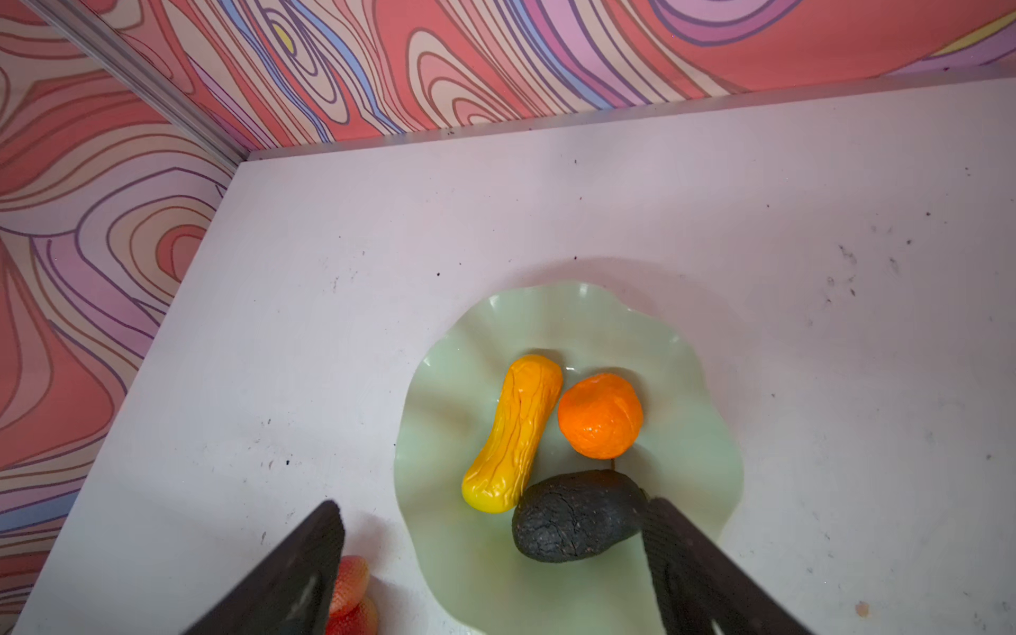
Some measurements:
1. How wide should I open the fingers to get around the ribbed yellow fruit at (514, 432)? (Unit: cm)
3.7 centimeters
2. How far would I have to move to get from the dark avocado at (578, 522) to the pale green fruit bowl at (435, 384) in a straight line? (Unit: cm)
14.4 centimeters
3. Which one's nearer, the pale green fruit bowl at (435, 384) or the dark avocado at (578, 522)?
the dark avocado
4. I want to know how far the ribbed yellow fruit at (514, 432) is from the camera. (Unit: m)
0.273 meters
